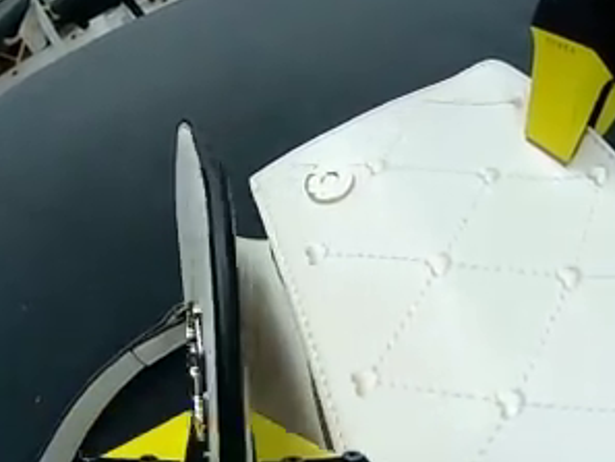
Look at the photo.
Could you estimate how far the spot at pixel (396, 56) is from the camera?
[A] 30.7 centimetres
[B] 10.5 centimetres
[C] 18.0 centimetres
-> A
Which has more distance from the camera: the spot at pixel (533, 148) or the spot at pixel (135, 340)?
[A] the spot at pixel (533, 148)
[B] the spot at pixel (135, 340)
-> B
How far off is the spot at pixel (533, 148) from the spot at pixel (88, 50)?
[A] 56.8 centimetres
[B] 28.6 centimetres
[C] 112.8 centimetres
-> A
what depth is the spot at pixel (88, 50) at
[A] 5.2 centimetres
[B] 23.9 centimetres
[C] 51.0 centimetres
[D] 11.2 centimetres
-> C
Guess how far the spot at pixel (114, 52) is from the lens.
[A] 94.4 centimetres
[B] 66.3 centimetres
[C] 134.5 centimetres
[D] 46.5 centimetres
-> D
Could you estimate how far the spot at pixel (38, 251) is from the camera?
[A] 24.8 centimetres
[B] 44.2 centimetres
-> A
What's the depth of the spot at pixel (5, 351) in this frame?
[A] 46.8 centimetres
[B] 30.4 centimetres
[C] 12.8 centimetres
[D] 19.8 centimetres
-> D
